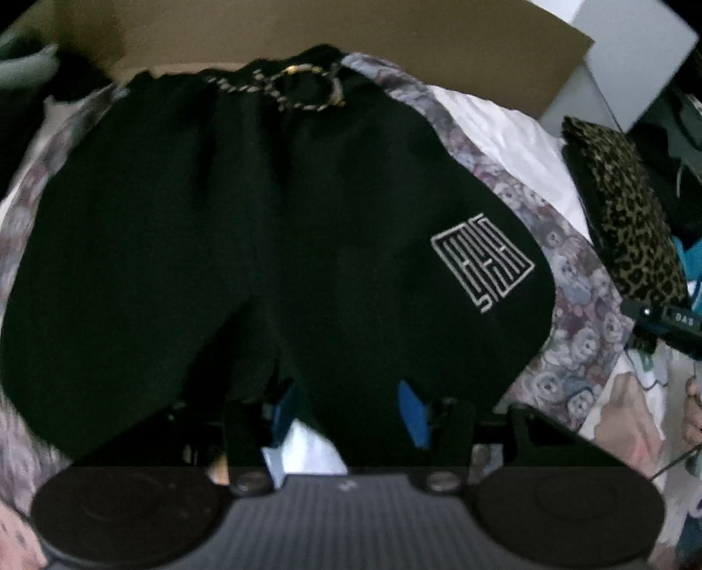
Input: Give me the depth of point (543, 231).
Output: 26.9cm or so.
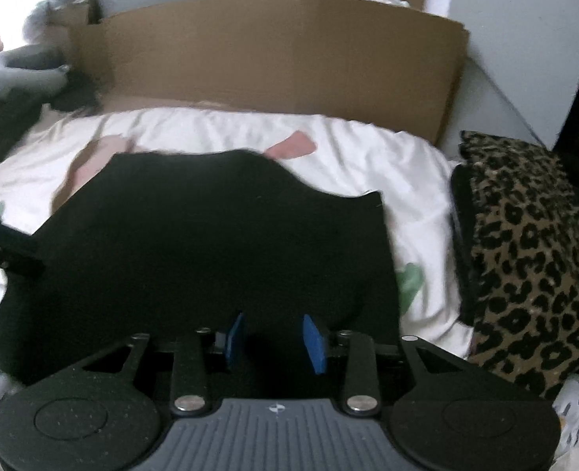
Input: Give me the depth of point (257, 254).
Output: 21.4cm or so.
